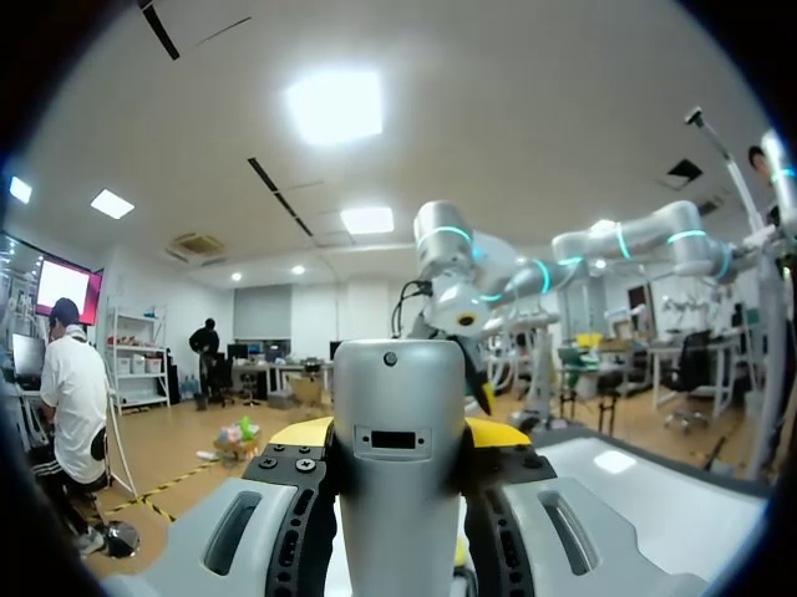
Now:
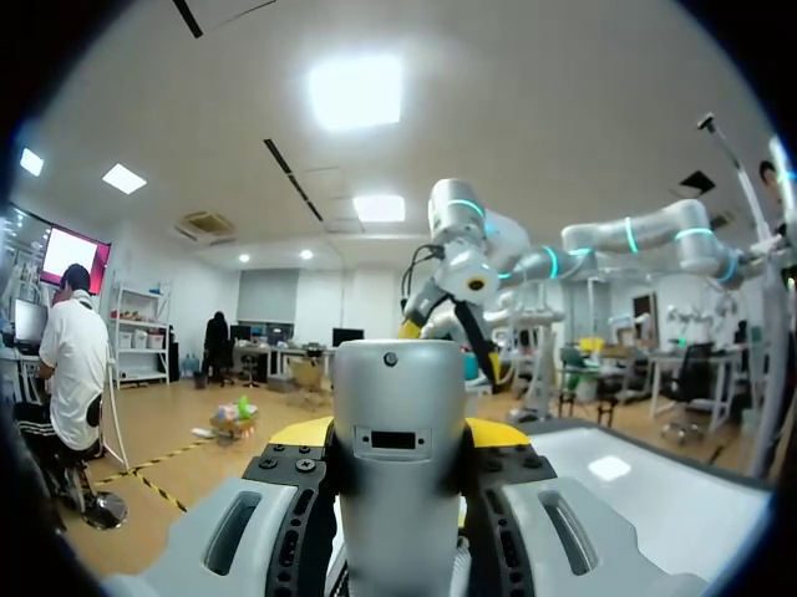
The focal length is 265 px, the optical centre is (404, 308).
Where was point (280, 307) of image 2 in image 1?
[276, 324]
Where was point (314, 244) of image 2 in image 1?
[305, 259]
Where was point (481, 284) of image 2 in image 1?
[471, 319]
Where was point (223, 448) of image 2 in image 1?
[228, 470]
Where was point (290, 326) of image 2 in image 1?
[287, 342]
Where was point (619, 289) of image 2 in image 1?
[613, 281]
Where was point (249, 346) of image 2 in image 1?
[247, 364]
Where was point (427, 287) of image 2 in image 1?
[418, 323]
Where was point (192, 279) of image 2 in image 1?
[186, 300]
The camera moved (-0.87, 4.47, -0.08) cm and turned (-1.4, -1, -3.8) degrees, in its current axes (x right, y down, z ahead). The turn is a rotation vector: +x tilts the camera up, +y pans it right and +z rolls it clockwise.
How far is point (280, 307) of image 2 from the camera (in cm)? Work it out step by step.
Same point in image 1: (276, 324)
Lens distortion: too large to triangulate
Estimated depth ≈ 493.4 cm
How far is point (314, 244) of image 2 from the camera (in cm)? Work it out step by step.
Same point in image 1: (305, 259)
Lens distortion: small
Without the rotation = (305, 259) rotated by (1.4, 1, 3.8) degrees = (313, 246)
Shift in y = 246 - 244 = 2 px, too small to triangulate
Estimated depth ≈ 412.7 cm
